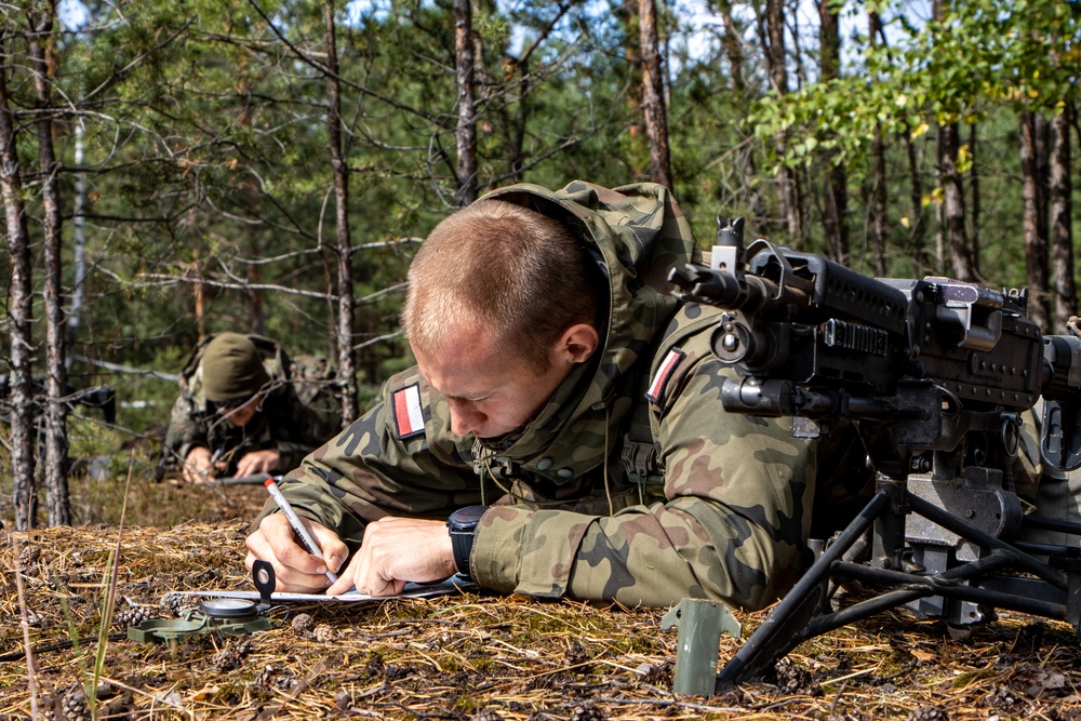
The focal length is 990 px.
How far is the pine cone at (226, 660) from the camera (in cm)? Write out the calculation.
Endpoints: (211, 660), (243, 660)
Physical size: about 7.5 cm
Size in the image = 243 - 211 = 32 px
Distance from the camera = focal length * physical size / size in the image = 990 * 7.5 / 32 = 232.0 cm
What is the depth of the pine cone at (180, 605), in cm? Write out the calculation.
Endpoints: (159, 604), (196, 604)
Physical size: about 10.9 cm
Size in the image = 196 - 159 = 37 px
Distance from the camera = focal length * physical size / size in the image = 990 * 10.9 / 37 = 291.6 cm
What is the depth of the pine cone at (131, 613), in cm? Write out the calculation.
Endpoints: (123, 599), (152, 613)
Physical size: about 8.8 cm
Size in the image = sqrt((152 - 123)^2 + (613 - 599)^2) = 32 px
Distance from the camera = focal length * physical size / size in the image = 990 * 8.8 / 32 = 272.2 cm
